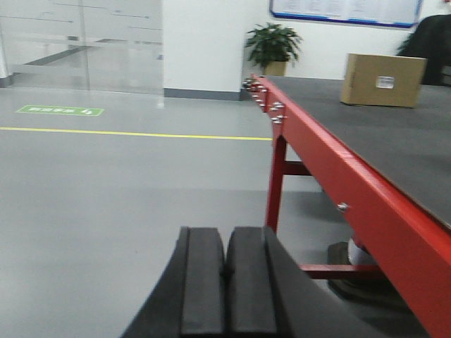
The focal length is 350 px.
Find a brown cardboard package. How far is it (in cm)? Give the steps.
Location: (382, 79)
Edges: (345, 78), (420, 83)
Size in pixels = sqrt((420 - 345)^2 + (83 - 78)^2) = 75 px
Actual size ≈ 21.5 cm
Distance = focal length * actual size / size in pixels = 350 * 21.5 / 75 = 100.3 cm
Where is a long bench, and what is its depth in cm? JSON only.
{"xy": [331, 165], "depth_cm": 71.2}
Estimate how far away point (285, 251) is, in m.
0.107
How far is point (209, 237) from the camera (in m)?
0.112
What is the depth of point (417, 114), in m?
0.967
